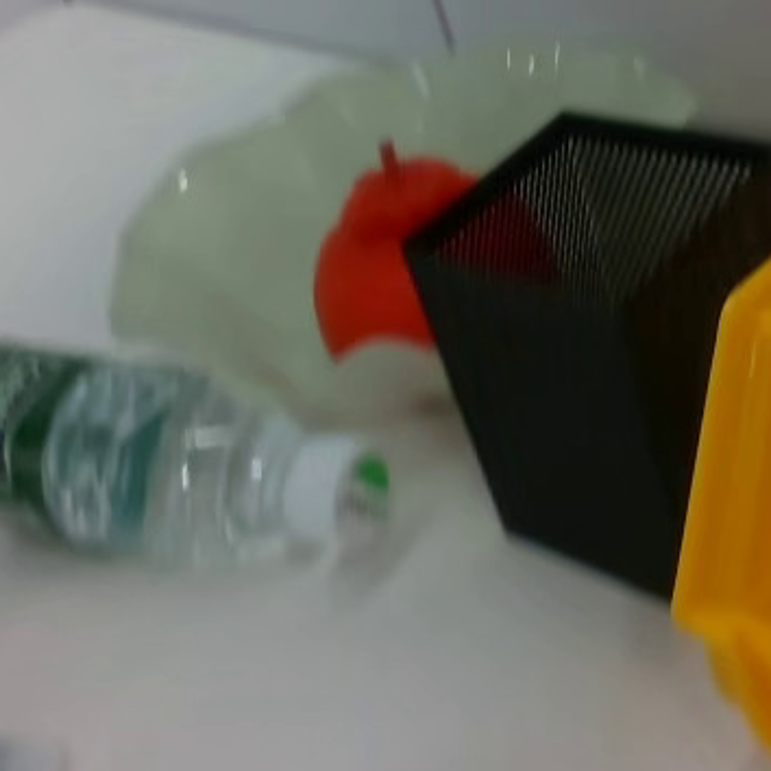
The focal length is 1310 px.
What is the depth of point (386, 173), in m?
0.445
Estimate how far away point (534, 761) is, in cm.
33.1
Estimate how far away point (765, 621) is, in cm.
27.5
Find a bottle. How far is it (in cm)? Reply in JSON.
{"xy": [116, 460], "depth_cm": 39.6}
